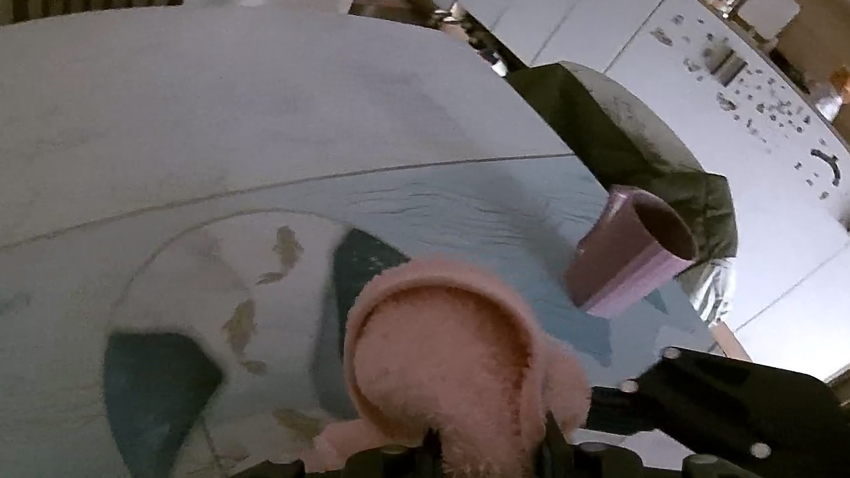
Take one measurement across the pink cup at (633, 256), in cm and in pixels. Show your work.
Actual span ≈ 11.5 cm
Edges: (599, 316), (665, 203)
Span in the image = √((665 - 599)² + (316 - 203)²) = 131 px
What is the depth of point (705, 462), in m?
0.091
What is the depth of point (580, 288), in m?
0.427
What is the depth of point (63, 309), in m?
0.202
